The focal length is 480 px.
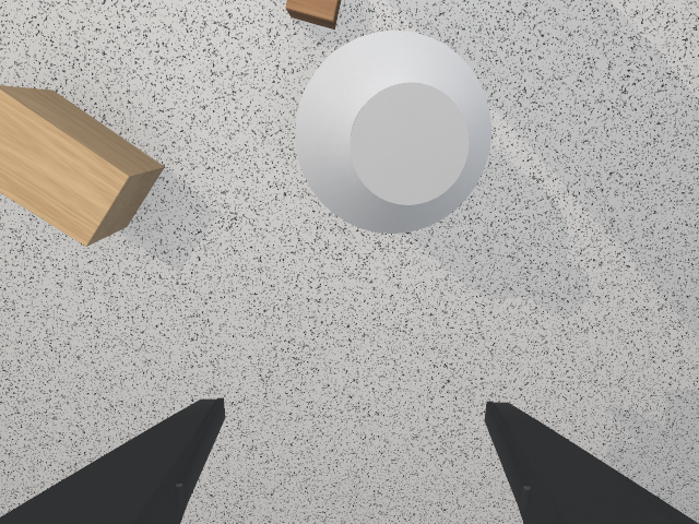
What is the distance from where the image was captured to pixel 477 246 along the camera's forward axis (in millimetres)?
291

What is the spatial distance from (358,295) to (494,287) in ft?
0.28

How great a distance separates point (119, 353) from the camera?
1.027ft

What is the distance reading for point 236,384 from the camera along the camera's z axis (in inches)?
12.57

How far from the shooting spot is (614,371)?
0.32m

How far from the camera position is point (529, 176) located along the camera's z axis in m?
0.28

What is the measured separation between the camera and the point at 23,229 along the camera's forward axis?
0.952ft

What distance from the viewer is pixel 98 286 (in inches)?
11.82

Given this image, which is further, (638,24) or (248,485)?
(248,485)

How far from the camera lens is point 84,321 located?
0.31m

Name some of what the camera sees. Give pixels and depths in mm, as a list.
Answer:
- block (57, 162): 233 mm
- bottle (393, 131): 119 mm

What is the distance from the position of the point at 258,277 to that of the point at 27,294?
0.14 metres

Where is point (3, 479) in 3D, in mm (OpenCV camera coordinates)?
(-238, 150, 341)

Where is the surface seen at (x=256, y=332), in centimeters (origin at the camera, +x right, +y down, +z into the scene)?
(-5.9, 4.5, 30.8)

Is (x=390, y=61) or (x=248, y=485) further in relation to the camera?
(x=248, y=485)

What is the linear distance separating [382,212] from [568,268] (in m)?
0.19

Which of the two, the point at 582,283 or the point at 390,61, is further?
the point at 582,283

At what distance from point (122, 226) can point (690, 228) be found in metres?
0.34
